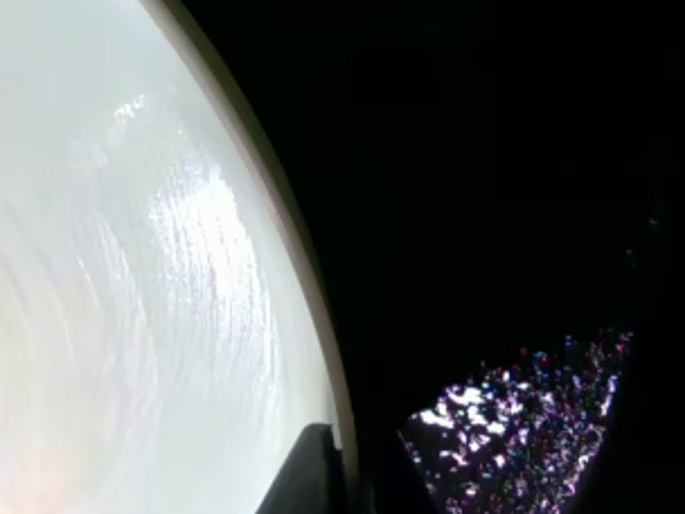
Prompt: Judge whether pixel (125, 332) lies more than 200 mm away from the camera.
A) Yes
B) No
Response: B

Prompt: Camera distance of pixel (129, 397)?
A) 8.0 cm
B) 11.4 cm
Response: B

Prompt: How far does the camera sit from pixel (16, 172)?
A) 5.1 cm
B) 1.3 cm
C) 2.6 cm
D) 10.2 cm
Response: D

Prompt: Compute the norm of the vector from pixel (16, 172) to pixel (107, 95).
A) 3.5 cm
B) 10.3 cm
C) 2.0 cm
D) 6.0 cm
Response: C

